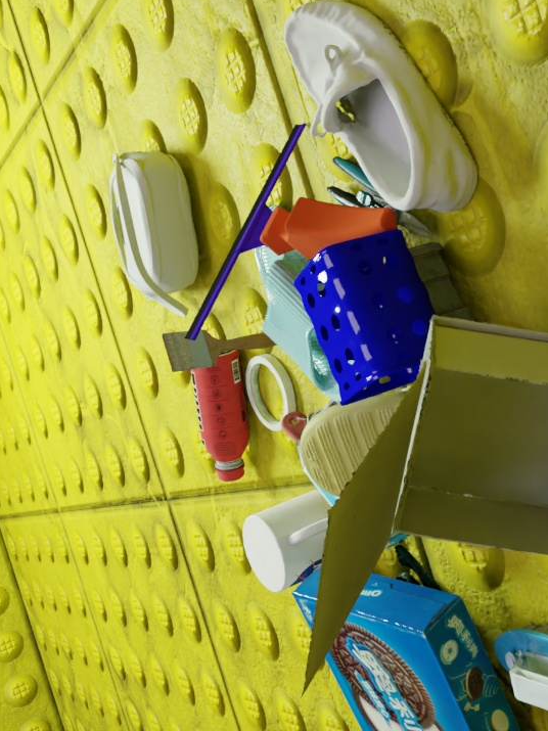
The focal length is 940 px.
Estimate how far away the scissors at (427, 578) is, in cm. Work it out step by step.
Opposite edges: (394, 547), (531, 714)
Real size parallel to the image plane ≈ 21.0 cm
Size in pixels = sqrt((531 - 394)^2 + (714 - 547)^2) = 216 px
Depth = focal length * real size / size in pixels = 940 * 21.0 / 216 = 91.4 cm
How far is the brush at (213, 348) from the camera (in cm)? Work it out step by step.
Opposite edges: (165, 350), (274, 344)
Real size parallel to the image plane ≈ 11.9 cm
Size in pixels = sqrt((274 - 165)^2 + (350 - 344)^2) = 109 px
Depth = focal length * real size / size in pixels = 940 * 11.9 / 109 = 102.6 cm
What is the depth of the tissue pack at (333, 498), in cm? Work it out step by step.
Opposite edges: (299, 442), (405, 542)
Real size parallel to the image plane ≈ 14.3 cm
Size in pixels = sqrt((405 - 299)^2 + (542 - 442)^2) = 146 px
Depth = focal length * real size / size in pixels = 940 * 14.3 / 146 = 92.1 cm
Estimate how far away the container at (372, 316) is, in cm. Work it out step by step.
Opposite edges: (342, 242), (400, 386)
Real size parallel to the image plane ≈ 12.8 cm
Size in pixels = sqrt((400 - 342)^2 + (386 - 242)^2) = 155 px
Depth = focal length * real size / size in pixels = 940 * 12.8 / 155 = 77.6 cm
